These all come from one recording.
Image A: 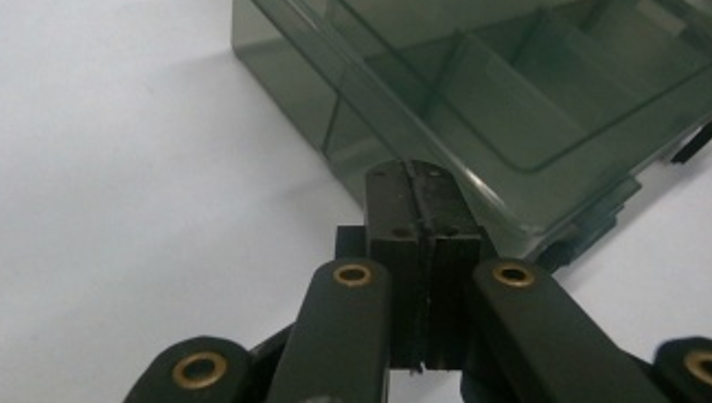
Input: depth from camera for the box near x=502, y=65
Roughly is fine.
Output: It's 15 centimeters away.
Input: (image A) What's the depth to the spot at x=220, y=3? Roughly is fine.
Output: About 20 centimeters.
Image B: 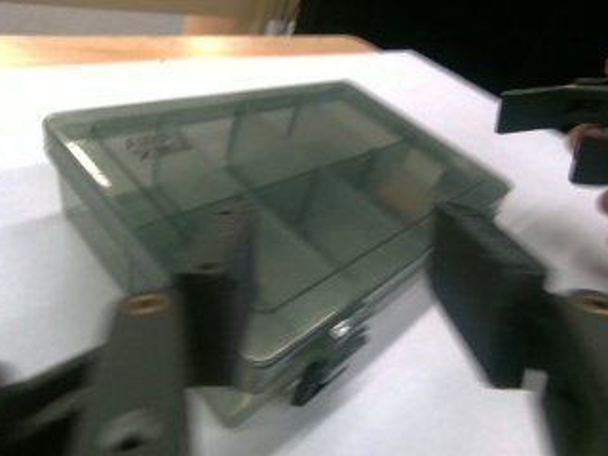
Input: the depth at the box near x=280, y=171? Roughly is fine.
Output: Depth: 19 centimeters.
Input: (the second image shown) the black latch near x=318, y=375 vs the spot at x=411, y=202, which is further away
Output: The spot at x=411, y=202 is the farther one.
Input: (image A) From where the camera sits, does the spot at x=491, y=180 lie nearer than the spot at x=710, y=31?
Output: Yes.
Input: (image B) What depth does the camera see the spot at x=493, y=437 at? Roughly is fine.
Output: It's 17 centimeters away.
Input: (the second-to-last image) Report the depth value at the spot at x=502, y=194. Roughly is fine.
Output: About 11 centimeters.
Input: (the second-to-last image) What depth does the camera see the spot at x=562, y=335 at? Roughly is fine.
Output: Approximately 6 centimeters.
